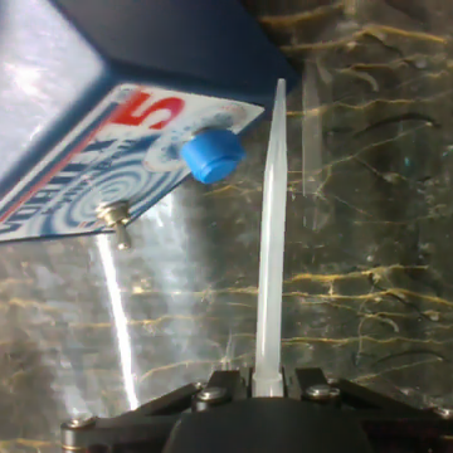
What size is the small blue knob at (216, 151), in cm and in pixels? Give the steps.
True size ≈ 2.4 cm
Opposite edges: (190, 169), (236, 138)
Size in the image = √((236 − 190)² + (169 − 138)²) = 55 px
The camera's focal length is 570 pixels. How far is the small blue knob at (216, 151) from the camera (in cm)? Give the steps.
Depth = focal length × true size / size in the image = 570 × 2.4 / 55 = 24.9 cm
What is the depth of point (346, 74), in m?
0.285
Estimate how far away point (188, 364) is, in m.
0.393
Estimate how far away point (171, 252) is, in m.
0.355
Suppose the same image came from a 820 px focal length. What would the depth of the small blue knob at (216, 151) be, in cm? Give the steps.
Depth = focal length × true size / size in the image = 820 × 2.4 / 55 = 35.8 cm
